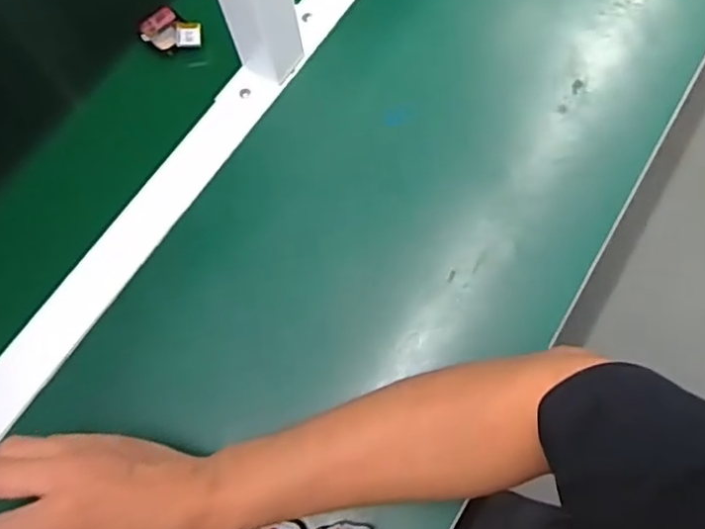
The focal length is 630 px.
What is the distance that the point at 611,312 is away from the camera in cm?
119.6

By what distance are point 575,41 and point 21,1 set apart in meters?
0.644

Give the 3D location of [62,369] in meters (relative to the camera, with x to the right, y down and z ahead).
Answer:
(-0.206, 0.076, 0.483)

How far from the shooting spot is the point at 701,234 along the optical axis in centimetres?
114.0

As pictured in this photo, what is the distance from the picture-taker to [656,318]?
1.175 m

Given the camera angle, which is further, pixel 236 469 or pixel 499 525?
pixel 499 525

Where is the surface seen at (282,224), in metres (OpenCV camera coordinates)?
(-0.059, -0.034, 0.566)

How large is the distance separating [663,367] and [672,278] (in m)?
0.174

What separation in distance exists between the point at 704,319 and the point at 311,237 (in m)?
0.910

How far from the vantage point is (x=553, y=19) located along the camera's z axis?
58.9 centimetres

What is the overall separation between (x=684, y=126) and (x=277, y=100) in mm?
1007

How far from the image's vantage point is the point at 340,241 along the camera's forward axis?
596 millimetres

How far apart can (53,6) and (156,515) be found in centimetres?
71.4

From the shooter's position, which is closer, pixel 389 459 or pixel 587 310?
pixel 389 459

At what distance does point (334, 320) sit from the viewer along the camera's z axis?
1.970ft

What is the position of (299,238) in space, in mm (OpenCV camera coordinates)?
(-45, -23, 576)

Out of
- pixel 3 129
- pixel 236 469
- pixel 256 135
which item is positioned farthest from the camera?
pixel 3 129

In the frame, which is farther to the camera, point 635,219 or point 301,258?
point 635,219

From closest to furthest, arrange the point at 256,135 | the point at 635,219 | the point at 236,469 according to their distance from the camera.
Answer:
the point at 236,469, the point at 256,135, the point at 635,219

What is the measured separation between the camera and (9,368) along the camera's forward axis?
0.489m

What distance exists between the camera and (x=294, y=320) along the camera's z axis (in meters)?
0.579

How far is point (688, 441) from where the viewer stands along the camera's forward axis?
292 millimetres

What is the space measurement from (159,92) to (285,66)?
12.1cm
